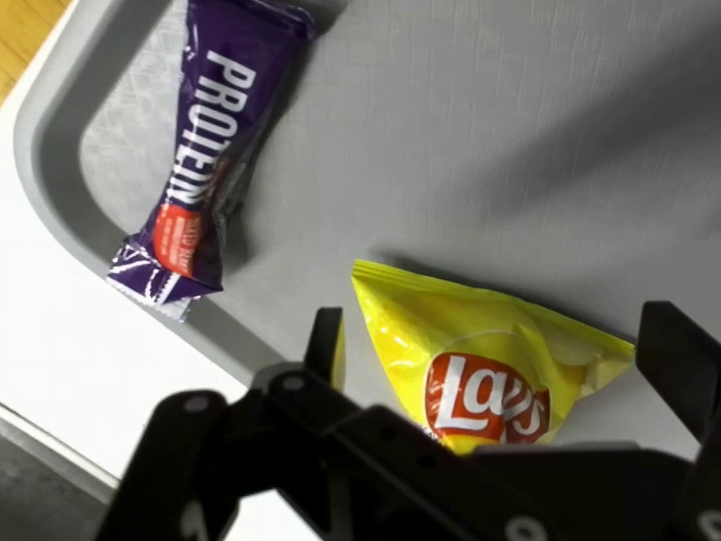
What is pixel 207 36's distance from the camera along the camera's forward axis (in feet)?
0.626

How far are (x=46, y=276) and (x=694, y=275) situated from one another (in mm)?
323

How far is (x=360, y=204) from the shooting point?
0.240 meters

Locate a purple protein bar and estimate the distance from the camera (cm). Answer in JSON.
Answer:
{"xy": [211, 128], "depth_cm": 20.2}

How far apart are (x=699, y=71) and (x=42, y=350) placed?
0.371 m

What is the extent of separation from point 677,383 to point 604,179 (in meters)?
0.101

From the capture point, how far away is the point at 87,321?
1.063 feet

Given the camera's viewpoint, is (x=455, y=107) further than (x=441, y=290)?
No

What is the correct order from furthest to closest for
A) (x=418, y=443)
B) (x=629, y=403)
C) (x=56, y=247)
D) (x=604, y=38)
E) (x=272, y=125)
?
(x=56, y=247) > (x=629, y=403) > (x=272, y=125) > (x=604, y=38) > (x=418, y=443)

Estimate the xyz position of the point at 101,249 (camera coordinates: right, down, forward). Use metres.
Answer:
(-0.124, -0.010, 0.270)

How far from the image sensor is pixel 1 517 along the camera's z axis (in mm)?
683

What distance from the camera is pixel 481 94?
20.2 centimetres

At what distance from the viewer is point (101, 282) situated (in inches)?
11.92

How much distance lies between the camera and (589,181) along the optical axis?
8.35 inches

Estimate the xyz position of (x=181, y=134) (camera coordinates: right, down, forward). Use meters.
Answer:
(-0.065, -0.050, 0.203)

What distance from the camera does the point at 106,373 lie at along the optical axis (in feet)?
1.142

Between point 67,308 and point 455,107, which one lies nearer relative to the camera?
point 455,107

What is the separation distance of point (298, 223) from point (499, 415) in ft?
0.398
